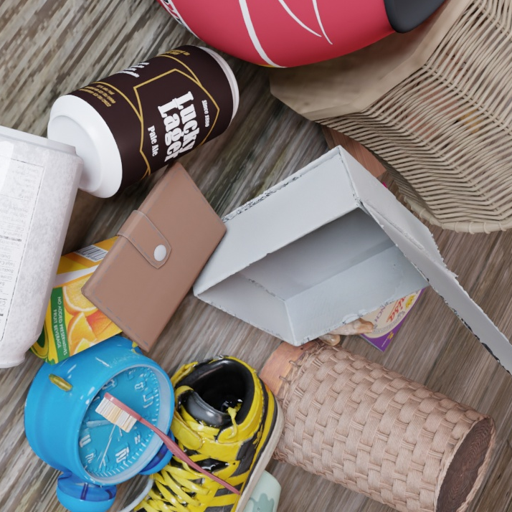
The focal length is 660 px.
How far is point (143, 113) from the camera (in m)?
0.422
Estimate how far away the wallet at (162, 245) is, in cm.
48.8
